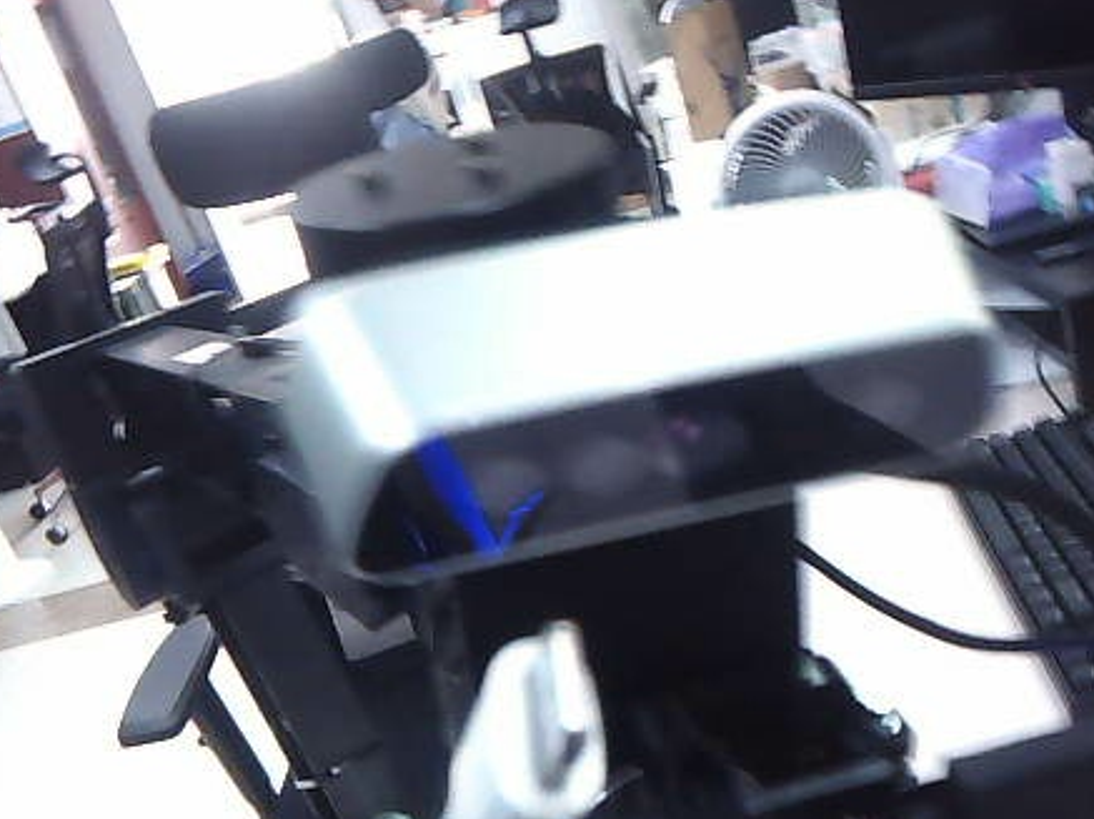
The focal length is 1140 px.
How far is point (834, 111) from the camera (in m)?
1.34
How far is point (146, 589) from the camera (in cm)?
47.4
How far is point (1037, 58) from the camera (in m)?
1.23
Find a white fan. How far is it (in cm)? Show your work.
Position in the image: (797, 144)
Edge pixels: (726, 152), (878, 132)
Span in pixels = √((878 - 726)² + (152 - 132)²) = 153 px
Physical span ≈ 17.8 cm
Distance = focal length · physical span / span in pixels = 1140 · 17.8 / 153 = 132.6 cm
